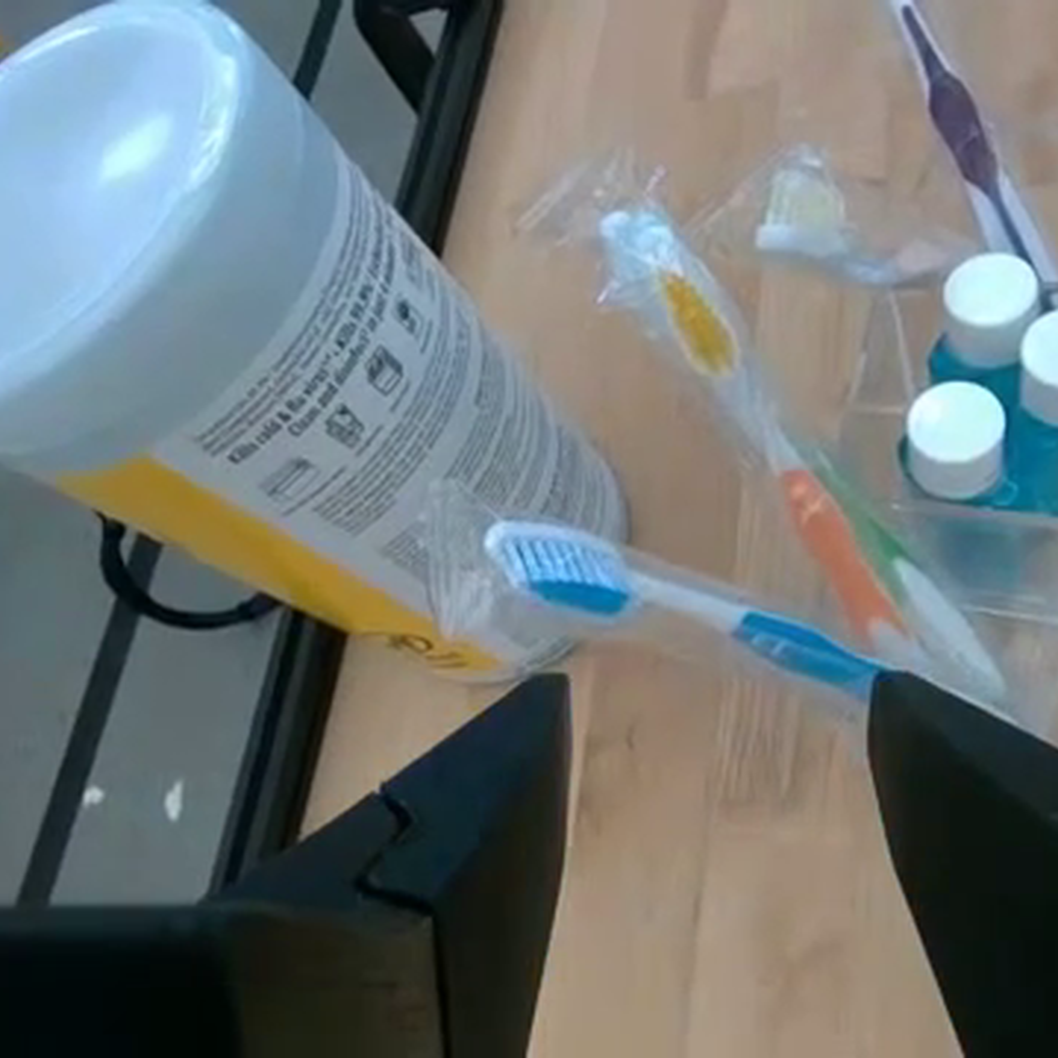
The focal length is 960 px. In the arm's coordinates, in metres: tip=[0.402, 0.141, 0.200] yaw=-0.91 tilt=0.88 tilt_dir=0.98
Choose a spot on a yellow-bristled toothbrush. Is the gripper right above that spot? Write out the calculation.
Yellow-bristled toothbrush: at (656, 268)
Where the gripper would land: (910, 898)
Error right in the picture: about -0.015 m
Error up in the picture: about 0.090 m
Picture right, in the arm's axes = (cos(yaw), sin(yaw)) = (cos(-0.91), sin(-0.91)) = (0.614, -0.790)
Picture up, in the arm's axes = (-sin(yaw), cos(yaw)) = (0.790, 0.614)
Move = error right * picture right + error up * picture up = -0.015 * (0.614, -0.790) + 0.090 * (0.790, 0.614) = (0.062, 0.067) m
New position = tip + move = (0.402, 0.141) + (0.062, 0.067) = (0.464, 0.208) m
Length of the move = sqrt(0.062^2 + 0.067^2) = 0.091 m
Lined up (within 0.02 m)? 0.091 >= 0.02, so no
